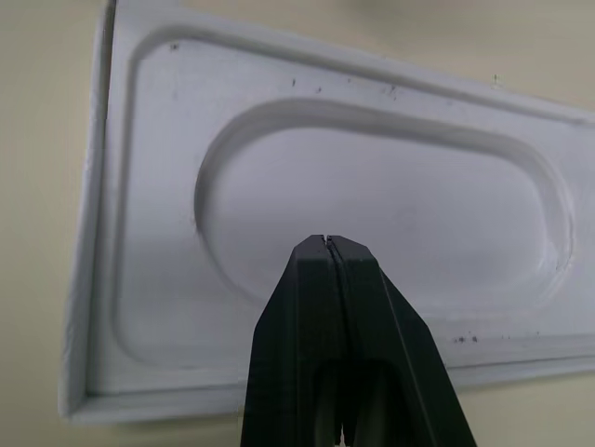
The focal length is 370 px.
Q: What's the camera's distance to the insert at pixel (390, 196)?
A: 4.7 inches.
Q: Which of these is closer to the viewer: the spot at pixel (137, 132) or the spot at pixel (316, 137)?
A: The spot at pixel (137, 132).
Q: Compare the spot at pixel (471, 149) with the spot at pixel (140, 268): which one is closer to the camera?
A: The spot at pixel (140, 268).
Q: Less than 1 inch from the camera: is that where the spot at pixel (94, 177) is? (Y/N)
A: N.
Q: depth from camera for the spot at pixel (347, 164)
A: 4.6 inches.
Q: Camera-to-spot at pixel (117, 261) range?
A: 3.4 inches.
